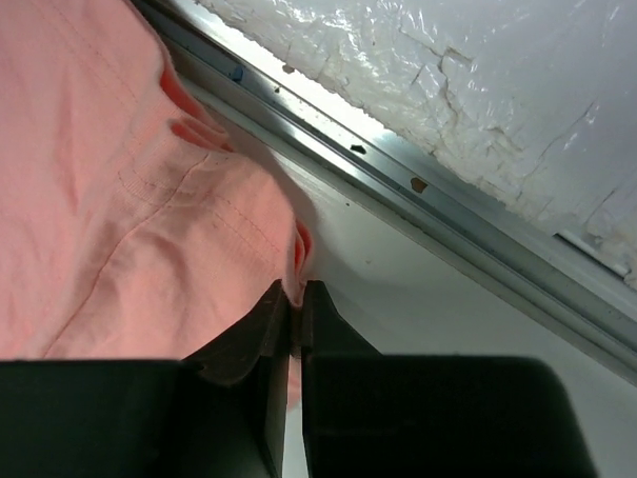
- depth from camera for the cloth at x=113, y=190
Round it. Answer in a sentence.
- It's about 15cm away.
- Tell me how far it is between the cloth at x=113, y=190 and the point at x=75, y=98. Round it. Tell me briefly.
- About 4cm.
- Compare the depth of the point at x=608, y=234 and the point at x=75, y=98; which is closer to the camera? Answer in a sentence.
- The point at x=608, y=234 is in front.
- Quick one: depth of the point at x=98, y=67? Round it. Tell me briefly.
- Somewhere near 14cm.
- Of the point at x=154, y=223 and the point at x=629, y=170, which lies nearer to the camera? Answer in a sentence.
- The point at x=629, y=170 sits closer.
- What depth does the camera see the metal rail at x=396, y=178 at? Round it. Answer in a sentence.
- It's about 13cm away.
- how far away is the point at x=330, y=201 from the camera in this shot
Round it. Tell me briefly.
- Close to 14cm.
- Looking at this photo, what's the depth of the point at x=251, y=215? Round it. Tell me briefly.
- Estimated at 14cm.
